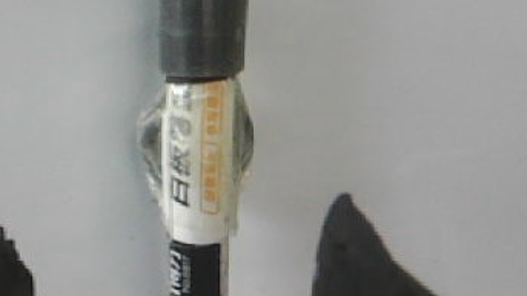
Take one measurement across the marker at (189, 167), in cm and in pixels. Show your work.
Physical size ~ 2.4 cm
Edges: (148, 167), (245, 167)
Size in the image = 245 - 148 = 97 px
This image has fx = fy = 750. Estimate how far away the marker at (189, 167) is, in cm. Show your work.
Distance from the camera = focal length * physical size / size in the image = 750 * 2.4 / 97 = 18.6 cm
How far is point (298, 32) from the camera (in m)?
0.19
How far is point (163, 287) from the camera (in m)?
0.21
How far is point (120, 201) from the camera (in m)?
0.20
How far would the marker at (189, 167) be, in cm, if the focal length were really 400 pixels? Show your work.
Distance from the camera = focal length * physical size / size in the image = 400 * 2.4 / 97 = 9.9 cm
